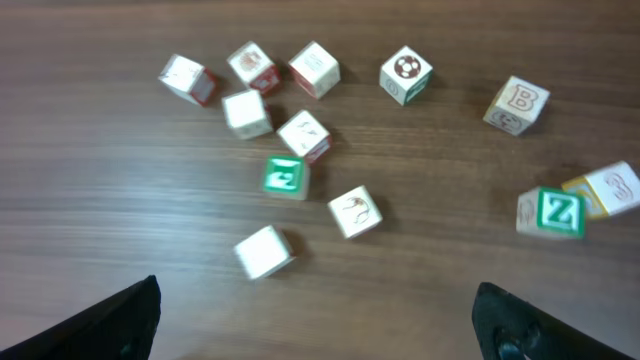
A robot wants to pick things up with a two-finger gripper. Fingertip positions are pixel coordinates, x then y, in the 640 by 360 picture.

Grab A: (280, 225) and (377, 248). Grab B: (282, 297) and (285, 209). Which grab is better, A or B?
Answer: B

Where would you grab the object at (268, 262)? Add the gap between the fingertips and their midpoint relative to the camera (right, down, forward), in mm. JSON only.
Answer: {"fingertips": [[243, 270], [299, 234]], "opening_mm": 55, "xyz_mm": [-38, 61, 268]}

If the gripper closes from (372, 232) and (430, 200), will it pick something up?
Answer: No

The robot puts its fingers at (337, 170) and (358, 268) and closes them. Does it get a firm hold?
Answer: Yes

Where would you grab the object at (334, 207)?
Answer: [[327, 230], [383, 201]]

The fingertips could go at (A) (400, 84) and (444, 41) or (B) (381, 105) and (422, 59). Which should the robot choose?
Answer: B

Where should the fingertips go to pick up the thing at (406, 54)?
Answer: [[378, 58], [420, 114]]

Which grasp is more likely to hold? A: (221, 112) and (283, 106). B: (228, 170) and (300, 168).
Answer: A

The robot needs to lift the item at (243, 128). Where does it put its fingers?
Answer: [[225, 128], [281, 111]]

